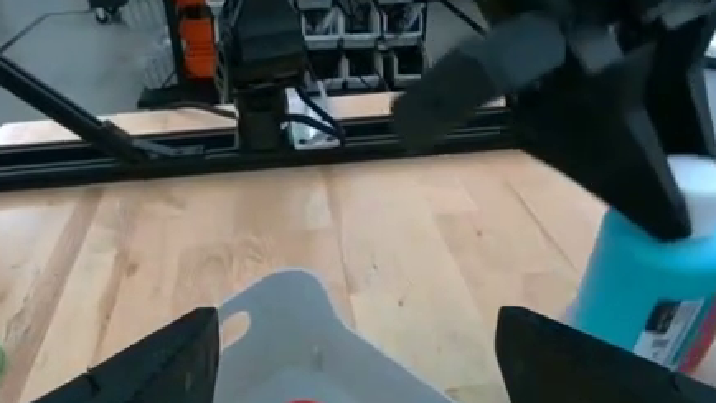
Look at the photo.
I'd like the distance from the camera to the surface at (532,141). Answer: 22.1 cm
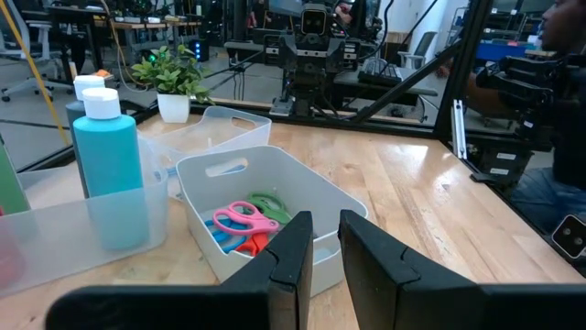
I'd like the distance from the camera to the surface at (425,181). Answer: 53.7 cm
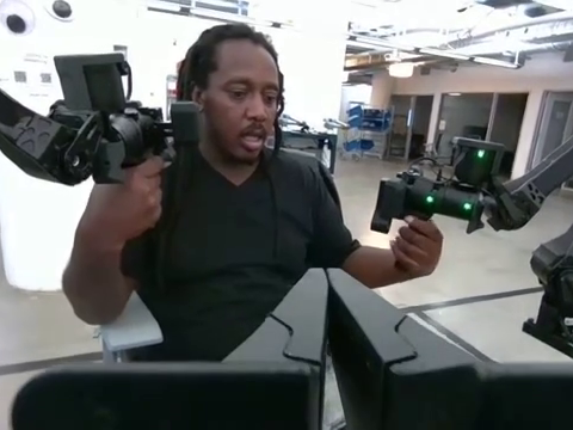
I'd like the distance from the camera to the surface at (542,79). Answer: 609.8 cm
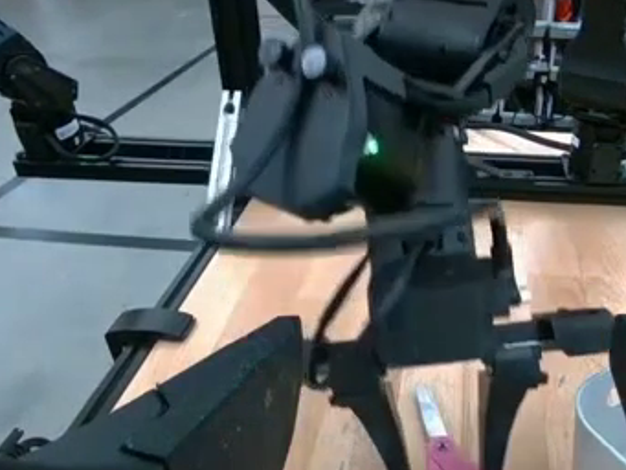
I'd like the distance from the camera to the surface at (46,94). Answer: 66.4 cm
